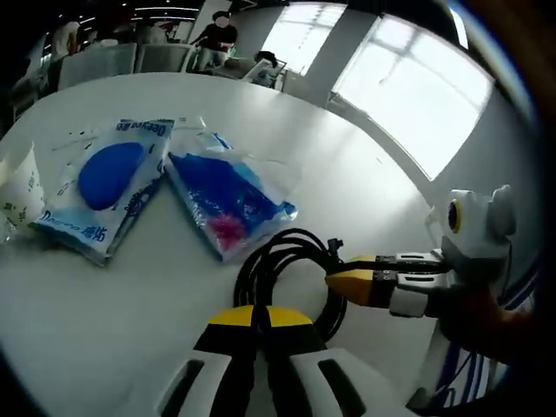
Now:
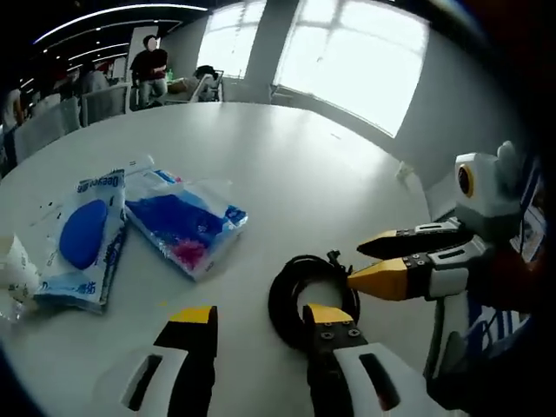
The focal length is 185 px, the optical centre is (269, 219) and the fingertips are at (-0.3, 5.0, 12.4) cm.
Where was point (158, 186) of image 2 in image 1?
[213, 148]
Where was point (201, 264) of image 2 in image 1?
[236, 246]
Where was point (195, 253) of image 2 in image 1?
[233, 232]
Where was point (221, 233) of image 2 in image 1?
[271, 221]
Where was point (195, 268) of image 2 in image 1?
[229, 248]
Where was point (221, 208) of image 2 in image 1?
[278, 195]
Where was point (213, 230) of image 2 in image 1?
[261, 215]
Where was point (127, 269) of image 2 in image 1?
[147, 225]
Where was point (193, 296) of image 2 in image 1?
[217, 278]
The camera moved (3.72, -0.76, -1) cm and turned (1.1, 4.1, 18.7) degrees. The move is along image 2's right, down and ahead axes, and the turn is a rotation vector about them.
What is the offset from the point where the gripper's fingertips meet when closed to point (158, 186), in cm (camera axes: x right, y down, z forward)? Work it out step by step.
In image 1: (213, 148)
Lens distortion: too large to triangulate
Depth by eye ≈ 21.2 cm
Right of the camera ≈ -14.8 cm
Down from the camera ≈ -4.4 cm
Offset = (right, down, depth) - fingertips = (-14.8, -4.4, 21.2) - (-0.3, 5.0, 12.4) = (-14.5, -9.4, 8.8) cm
Would the fingertips close on that exact spot? no
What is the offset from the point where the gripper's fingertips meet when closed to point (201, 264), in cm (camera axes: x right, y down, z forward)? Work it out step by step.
In image 1: (236, 246)
Lens distortion: too large to triangulate
Depth by eye ≈ 17.6 cm
Right of the camera ≈ -7.0 cm
Down from the camera ≈ 4.6 cm
Offset = (right, down, depth) - fingertips = (-7.0, 4.6, 17.6) - (-0.3, 5.0, 12.4) = (-6.7, -0.4, 5.2) cm
Would the fingertips close on that exact spot? no
